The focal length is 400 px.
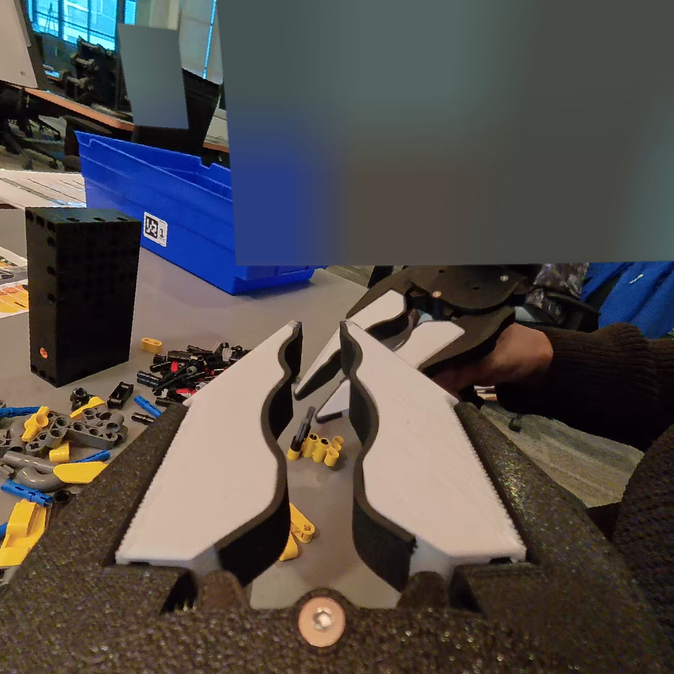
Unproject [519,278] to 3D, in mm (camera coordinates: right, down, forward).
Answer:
(115, -36, 262)

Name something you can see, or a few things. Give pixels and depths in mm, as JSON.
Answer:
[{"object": "blue bin", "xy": [168, 209], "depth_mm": 473}, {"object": "black block", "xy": [80, 297], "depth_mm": 235}, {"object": "dark knitted sleeve", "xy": [622, 375], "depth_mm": 311}]

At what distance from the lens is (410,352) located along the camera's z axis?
242 millimetres

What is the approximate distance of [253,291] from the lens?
510 mm

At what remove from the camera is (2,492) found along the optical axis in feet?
0.568

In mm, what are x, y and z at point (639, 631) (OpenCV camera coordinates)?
(41, 40, 53)

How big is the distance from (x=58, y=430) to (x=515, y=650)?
22.4cm

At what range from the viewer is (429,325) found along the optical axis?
10.03 inches

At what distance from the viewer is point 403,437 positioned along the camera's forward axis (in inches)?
3.35

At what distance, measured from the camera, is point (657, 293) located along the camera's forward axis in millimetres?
1719

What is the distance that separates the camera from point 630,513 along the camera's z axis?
202 mm

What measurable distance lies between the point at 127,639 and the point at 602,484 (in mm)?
2214

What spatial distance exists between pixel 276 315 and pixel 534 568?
0.416 m

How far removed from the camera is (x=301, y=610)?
52 millimetres

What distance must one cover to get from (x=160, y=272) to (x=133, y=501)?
440mm
